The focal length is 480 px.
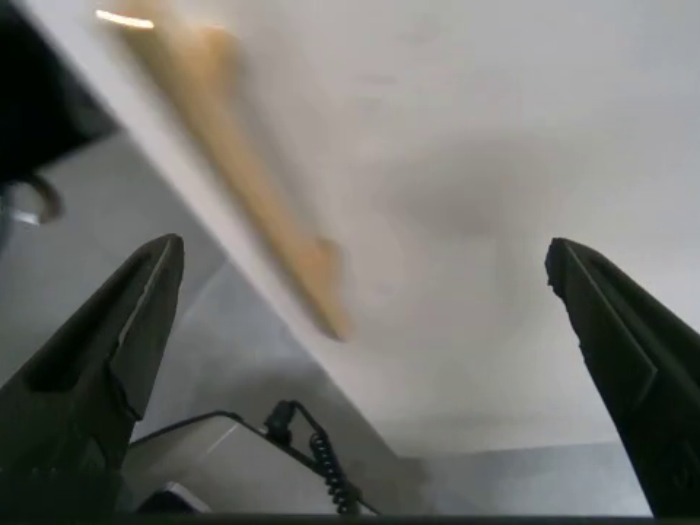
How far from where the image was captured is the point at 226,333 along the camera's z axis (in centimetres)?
87.7

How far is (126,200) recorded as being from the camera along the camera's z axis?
0.730 metres

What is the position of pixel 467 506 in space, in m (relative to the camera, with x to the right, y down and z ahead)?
(0.157, 0.327, 0.638)

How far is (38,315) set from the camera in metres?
0.684

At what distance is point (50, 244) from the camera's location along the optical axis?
2.169ft

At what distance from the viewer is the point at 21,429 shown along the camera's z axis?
0.064m

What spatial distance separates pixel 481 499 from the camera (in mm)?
631

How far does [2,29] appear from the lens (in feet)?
0.548

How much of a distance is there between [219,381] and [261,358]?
88 millimetres

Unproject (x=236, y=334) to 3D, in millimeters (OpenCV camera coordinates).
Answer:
(-208, 133, 869)

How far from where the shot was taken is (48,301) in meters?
0.688

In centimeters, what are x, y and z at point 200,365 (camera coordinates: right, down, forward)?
(-27.5, 18.9, 86.4)

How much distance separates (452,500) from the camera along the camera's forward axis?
64.2 centimetres
